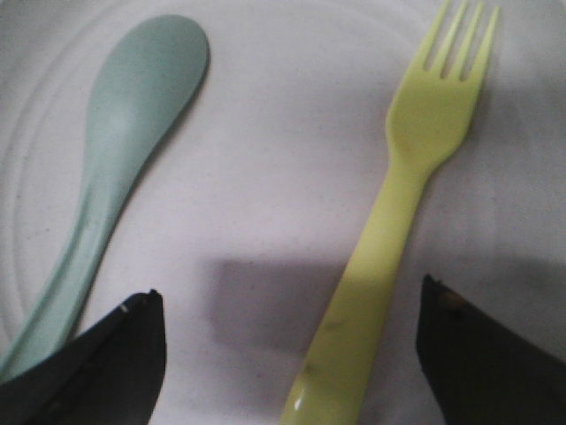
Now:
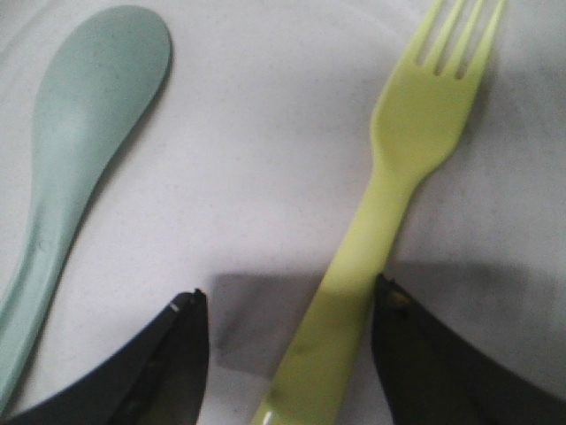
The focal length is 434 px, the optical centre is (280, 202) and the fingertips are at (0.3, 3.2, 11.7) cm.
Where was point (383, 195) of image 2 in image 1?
[398, 184]
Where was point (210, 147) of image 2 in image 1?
[240, 139]
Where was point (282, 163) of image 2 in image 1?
[305, 154]
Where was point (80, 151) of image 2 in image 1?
[127, 142]
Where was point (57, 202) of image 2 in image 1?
[105, 186]
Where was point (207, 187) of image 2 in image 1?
[237, 175]
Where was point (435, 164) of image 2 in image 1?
[445, 157]
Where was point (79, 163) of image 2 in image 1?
[126, 152]
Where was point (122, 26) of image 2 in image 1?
[167, 32]
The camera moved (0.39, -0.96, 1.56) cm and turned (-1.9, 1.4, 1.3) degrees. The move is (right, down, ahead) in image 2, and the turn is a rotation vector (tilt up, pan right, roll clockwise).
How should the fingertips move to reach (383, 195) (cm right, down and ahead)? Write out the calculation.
Same point in image 1: (398, 184)
Lens distortion: small
With the camera's turn undone = (398, 184) rotated by (1.9, -1.4, -1.3) degrees = (386, 167)
Disparity in y = 167 - 195 = -28 px
Pixels from centre = 167 - 202 = -35 px
Depth = (focal length · move down - pixels from centre · move ahead) / disparity = (434 · (-0.96) - (-35) · 1.56) / (-28) = (-416.64 - (-54.6)) / (-28) = -362.04 / (-28) = 12.9 cm
Right of the camera = (x - centre x) · depth / focal length = (383 - 280) · 12.9 / 434 = 3.1 cm
Down from the camera = (y - centre y) · depth / focal length = (195 - 202) · 12.9 / 434 = -0.2 cm
Offset = (right, down, depth) - fingertips = (3.1, -0.2, 12.9) - (0.3, 3.2, 11.7) = (2.8, -3.4, 1.2) cm
Would closing now pinch that exact spot? no
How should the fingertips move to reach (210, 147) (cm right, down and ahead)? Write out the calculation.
Same point in image 1: (240, 139)
Lens distortion: small
With the camera's turn undone = (240, 139) rotated by (1.9, -1.4, -1.3) degrees = (227, 125)
Disparity in y = 125 - 147 = -22 px
Pixels from centre = 125 - 202 = -77 px
Depth = (focal length · move down - pixels from centre · move ahead) / disparity = (434 · (-0.96) - (-77) · 1.56) / (-22) = (-416.64 - (-120.12)) / (-22) = -296.52 / (-22) = 13.5 cm
Right of the camera = (x - centre x) · depth / focal length = (210 - 280) · 13.5 / 434 = -2.2 cm
Down from the camera = (y - centre y) · depth / focal length = (147 - 202) · 13.5 / 434 = -1.7 cm
Offset = (right, down, depth) - fingertips = (-2.2, -1.7, 13.5) - (0.3, 3.2, 11.7) = (-2.5, -4.9, 1.8) cm
Would closing now pinch that exact spot? no
